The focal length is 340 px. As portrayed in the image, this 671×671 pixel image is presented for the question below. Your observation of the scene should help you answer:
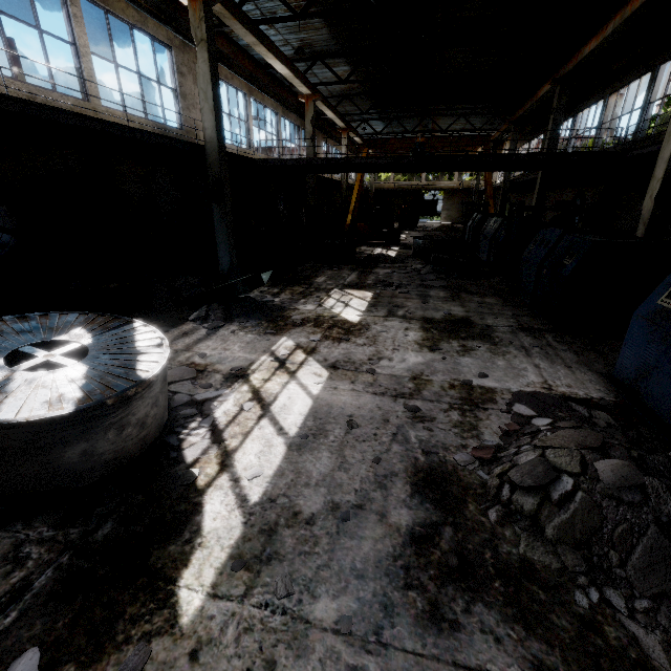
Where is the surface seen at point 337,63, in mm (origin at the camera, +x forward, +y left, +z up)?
(18719, -88, 15180)

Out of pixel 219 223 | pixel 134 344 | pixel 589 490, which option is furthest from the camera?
pixel 219 223

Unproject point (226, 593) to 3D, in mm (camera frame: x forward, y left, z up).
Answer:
(2230, 721, -1718)

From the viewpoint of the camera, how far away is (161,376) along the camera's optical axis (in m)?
3.49

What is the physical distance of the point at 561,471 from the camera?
2.83 metres

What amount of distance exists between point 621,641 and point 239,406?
382 centimetres

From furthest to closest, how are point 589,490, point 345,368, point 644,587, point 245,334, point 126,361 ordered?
point 245,334 → point 345,368 → point 126,361 → point 589,490 → point 644,587

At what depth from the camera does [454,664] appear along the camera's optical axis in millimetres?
1898

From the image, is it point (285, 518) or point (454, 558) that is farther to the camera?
point (285, 518)

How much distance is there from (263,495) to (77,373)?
2.02 meters

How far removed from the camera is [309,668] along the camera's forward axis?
6.16 ft

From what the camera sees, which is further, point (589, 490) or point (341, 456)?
point (341, 456)

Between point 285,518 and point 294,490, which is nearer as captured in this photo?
point 285,518

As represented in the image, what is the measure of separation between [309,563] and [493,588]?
126 cm

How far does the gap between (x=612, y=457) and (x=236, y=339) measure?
219 inches

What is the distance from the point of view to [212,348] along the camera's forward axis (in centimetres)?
593

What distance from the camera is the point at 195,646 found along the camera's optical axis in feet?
6.45

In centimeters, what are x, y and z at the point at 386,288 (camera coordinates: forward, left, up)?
(1009, -153, 140)

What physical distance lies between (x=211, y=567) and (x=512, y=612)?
6.66ft

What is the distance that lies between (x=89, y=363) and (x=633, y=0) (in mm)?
16890

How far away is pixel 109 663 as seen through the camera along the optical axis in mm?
1893

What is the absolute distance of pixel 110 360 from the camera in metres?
3.33

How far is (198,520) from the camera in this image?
2.74 metres
